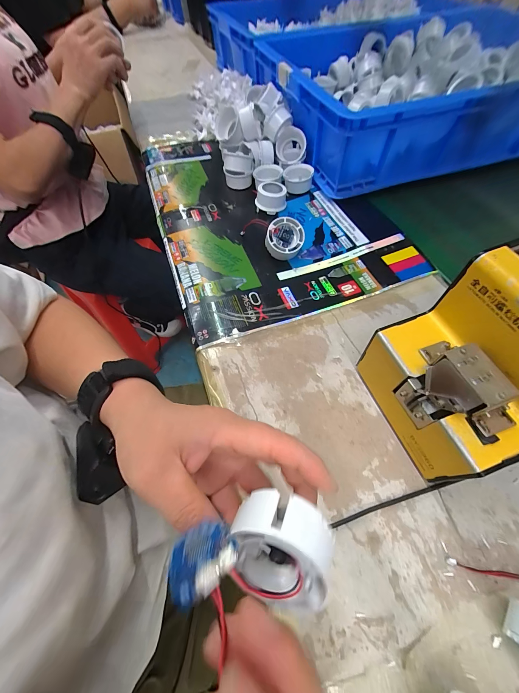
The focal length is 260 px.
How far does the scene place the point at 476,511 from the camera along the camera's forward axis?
0.752 feet

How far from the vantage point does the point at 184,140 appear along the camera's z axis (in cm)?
59.6

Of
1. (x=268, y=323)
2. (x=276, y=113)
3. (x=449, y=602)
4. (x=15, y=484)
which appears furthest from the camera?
(x=276, y=113)

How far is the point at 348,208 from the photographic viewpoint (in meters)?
0.444

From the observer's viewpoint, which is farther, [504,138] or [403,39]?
[403,39]

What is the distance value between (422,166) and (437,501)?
20.05 inches

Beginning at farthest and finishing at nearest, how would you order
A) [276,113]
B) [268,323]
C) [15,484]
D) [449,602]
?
1. [276,113]
2. [268,323]
3. [449,602]
4. [15,484]

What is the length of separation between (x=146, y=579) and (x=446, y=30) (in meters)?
1.050

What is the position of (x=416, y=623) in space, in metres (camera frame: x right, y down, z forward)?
(0.115, 0.203, 0.194)

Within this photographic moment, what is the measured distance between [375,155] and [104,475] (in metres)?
0.524

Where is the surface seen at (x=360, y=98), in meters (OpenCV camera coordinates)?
(0.198, -0.487, 0.519)

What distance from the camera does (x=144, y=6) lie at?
121.1cm

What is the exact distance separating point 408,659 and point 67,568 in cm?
23.5

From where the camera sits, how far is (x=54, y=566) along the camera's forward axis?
144 millimetres

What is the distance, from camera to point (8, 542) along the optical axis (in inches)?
5.03

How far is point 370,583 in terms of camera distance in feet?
0.677

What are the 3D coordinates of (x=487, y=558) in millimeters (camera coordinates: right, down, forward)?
(184, 171, 213)

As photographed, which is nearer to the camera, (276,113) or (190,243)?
(190,243)

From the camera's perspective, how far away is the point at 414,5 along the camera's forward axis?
684mm

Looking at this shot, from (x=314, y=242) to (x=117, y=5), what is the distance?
6.472ft

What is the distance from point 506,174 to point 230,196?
1.681 ft

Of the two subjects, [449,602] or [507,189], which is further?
[507,189]

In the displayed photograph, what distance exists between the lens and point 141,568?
23.6cm
